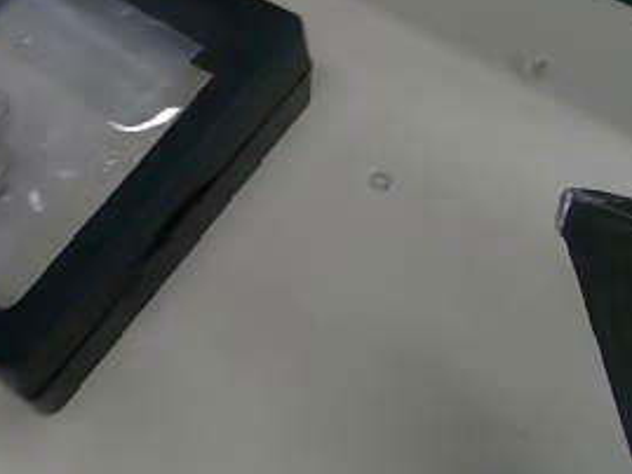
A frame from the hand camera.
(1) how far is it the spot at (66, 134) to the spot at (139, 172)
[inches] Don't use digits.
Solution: One inch.
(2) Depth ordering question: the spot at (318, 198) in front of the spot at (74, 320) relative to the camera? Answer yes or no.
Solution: No.
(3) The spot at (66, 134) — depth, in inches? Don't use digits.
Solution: Six inches.
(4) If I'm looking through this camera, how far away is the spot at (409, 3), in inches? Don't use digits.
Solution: Seven inches.
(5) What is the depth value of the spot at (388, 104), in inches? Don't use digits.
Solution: Six inches.
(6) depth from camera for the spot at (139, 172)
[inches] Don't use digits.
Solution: Five inches.
